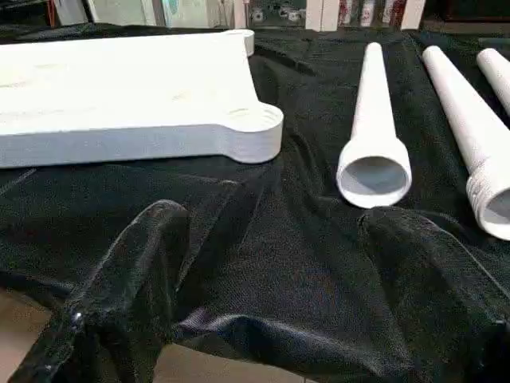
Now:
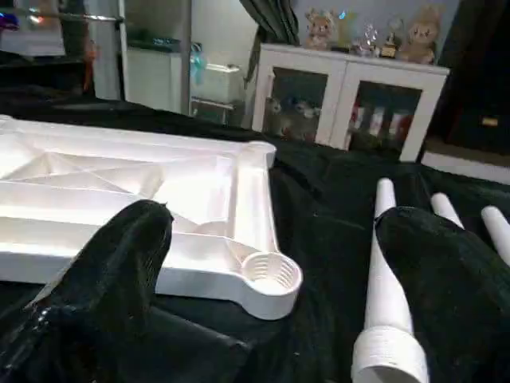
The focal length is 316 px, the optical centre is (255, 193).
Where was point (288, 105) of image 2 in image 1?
[271, 12]
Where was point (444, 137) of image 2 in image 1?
[441, 14]
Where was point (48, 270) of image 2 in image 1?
[33, 154]
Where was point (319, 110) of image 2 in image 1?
[304, 11]
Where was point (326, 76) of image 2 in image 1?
out of view
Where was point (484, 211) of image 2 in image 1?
[481, 54]
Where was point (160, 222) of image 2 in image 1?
on the gripper
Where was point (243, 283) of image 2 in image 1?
[225, 132]
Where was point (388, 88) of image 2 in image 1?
out of view
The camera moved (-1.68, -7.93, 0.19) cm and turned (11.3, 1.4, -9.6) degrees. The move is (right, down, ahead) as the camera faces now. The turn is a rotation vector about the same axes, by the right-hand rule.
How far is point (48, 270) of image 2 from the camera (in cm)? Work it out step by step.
In image 1: (33, 154)
Lens distortion: small
Corrected for the turn = (33, 154) rotated by (-11.3, -1.4, 9.6) degrees = (30, 179)
Shift in y = 179 - 270 = -91 px
Pixels from centre = 179 - 193 = -14 px
Depth = (focal length × move down - pixels from centre × move ahead) / shift = (316 × (-7.93) - (-14) × 0.19) / (-91) = (-2505.88 - (-2.66)) / (-91) = -2503.22 / (-91) = 27.5 cm
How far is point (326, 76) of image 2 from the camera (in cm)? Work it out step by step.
In image 1: out of view, so can't triangulate
Depth ≈ 126.9 cm
